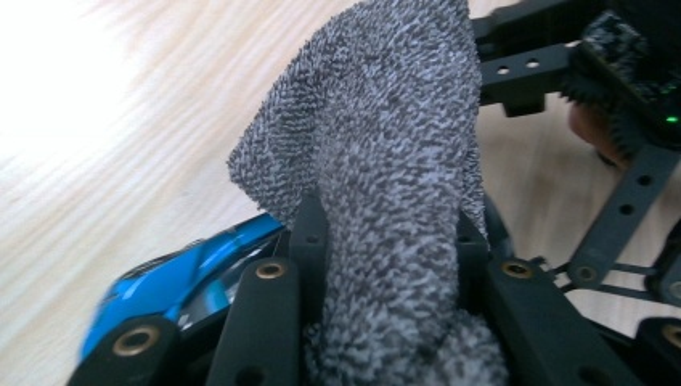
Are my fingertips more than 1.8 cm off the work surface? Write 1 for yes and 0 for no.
1.
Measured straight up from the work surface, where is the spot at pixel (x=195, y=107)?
0.0 cm.
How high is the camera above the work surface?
14.4 cm.
